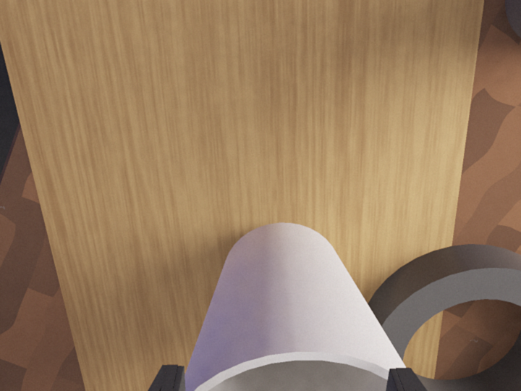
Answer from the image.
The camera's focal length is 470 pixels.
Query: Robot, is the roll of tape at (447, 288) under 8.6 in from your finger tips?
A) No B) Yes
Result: B
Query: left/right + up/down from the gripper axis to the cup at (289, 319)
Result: 0.1 in to the right, 0.2 in up
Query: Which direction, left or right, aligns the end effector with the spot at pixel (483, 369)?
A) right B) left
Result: A
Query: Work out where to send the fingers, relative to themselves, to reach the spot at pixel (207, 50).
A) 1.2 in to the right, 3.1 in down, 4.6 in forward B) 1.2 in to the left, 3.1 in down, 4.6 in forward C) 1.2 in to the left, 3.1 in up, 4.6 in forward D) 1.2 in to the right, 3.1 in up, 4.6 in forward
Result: C
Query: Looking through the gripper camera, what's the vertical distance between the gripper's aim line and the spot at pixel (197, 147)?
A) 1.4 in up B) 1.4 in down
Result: A
